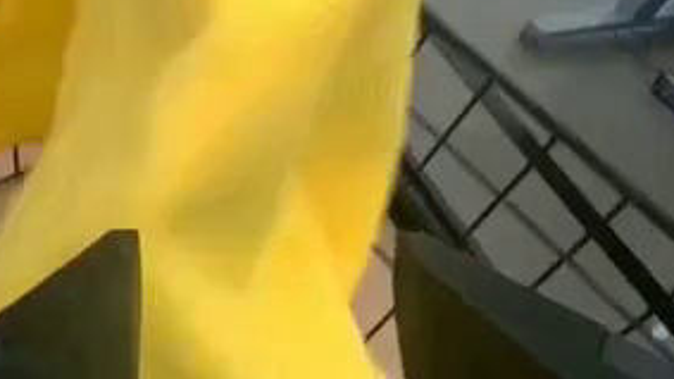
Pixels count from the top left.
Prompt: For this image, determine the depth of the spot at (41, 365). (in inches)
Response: 2.5 in

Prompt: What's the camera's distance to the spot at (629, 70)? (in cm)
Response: 214.5 cm

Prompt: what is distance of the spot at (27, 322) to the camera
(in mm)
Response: 71 mm

